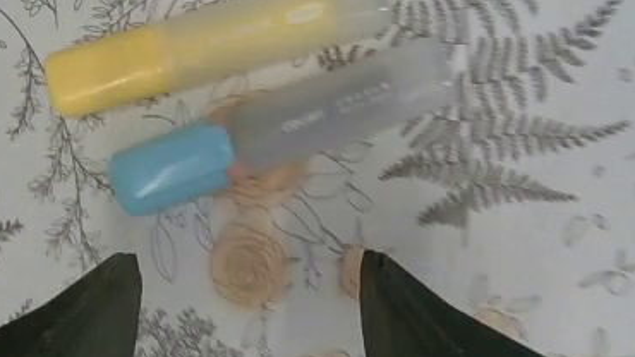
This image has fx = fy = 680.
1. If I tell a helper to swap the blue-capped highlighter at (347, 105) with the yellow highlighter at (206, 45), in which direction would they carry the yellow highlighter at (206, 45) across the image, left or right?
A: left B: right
B
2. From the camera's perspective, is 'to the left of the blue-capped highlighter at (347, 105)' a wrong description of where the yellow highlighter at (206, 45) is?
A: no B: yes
A
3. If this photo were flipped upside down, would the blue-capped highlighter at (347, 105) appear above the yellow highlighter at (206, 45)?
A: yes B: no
A
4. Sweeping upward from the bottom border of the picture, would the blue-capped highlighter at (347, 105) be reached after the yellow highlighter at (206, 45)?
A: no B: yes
A
